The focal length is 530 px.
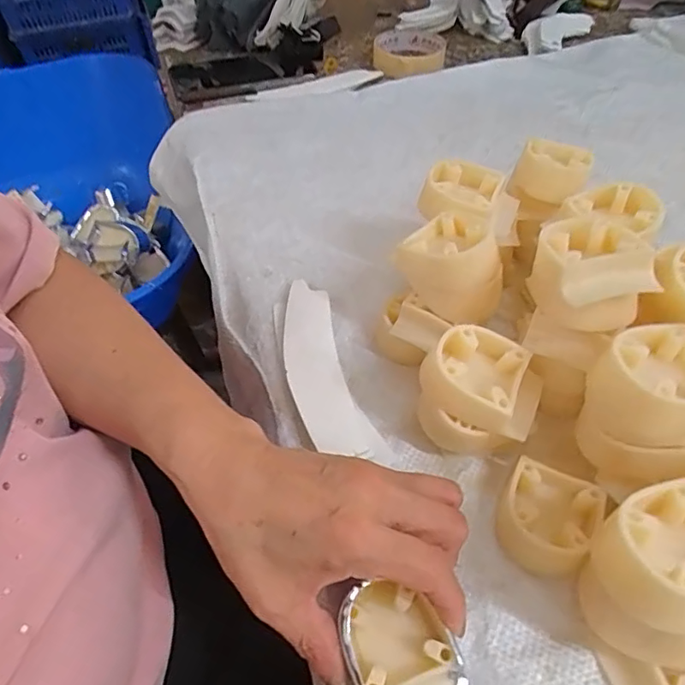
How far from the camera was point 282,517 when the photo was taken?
0.219 metres

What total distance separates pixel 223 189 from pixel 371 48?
313mm

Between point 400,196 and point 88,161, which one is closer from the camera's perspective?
point 400,196

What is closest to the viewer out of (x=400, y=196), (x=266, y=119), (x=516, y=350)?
(x=516, y=350)

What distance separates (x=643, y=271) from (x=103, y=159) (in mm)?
859

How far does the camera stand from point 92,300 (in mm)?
296

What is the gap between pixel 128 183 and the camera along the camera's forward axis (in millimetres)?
888

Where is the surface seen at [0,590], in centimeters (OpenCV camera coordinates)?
(-13.7, 9.9, 21.2)

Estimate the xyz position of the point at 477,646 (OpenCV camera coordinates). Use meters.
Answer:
(0.062, 0.139, 0.242)

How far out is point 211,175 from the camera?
47.9 centimetres

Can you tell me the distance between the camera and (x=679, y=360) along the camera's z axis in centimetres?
24.4

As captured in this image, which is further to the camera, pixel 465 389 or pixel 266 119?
pixel 266 119

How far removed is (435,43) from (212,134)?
306mm

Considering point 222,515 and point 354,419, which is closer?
point 222,515

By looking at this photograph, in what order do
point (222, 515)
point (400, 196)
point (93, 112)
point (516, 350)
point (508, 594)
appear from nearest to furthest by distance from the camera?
point (222, 515) < point (508, 594) < point (516, 350) < point (400, 196) < point (93, 112)

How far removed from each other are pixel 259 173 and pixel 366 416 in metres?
0.268

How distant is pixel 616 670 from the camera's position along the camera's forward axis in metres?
0.232

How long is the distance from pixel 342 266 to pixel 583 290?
0.189 meters

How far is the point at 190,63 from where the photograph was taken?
66.8cm

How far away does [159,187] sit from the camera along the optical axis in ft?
1.728

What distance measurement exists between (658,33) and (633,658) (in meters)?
0.718

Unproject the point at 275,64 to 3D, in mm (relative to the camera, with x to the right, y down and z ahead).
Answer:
(-82, -338, 642)

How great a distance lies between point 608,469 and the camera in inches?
10.48
